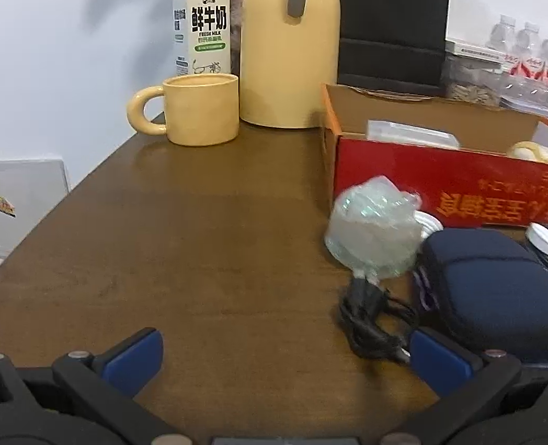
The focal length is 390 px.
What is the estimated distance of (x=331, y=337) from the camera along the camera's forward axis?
207mm

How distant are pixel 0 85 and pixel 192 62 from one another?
619 millimetres

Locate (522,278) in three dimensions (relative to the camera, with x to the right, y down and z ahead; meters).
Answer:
(0.126, 0.028, 0.168)

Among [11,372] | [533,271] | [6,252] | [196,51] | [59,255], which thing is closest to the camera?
[11,372]

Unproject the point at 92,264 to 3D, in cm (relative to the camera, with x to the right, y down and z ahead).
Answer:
(-13.1, 2.9, 26.0)

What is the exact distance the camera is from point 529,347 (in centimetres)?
13.2

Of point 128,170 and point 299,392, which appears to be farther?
point 128,170

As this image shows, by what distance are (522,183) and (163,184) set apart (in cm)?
32.9

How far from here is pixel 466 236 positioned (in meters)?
0.24

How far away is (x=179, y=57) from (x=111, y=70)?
26.9 cm

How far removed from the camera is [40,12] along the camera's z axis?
2.234 feet

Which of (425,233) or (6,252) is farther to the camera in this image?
(6,252)

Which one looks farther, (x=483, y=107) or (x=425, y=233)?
(x=483, y=107)

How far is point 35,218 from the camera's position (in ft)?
3.11

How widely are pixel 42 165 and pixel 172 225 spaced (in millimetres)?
772

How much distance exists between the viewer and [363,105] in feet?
1.57

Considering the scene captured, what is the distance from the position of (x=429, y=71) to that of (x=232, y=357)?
23.15 inches

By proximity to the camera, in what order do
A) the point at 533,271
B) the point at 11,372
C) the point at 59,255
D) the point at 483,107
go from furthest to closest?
the point at 483,107 → the point at 59,255 → the point at 533,271 → the point at 11,372

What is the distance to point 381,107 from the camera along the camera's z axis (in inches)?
18.81

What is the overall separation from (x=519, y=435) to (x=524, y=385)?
3.0 centimetres

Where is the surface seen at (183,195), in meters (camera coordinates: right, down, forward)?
(-0.083, -0.025, 0.354)

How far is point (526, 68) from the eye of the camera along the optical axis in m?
0.61

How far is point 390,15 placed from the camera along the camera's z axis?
56.1 cm
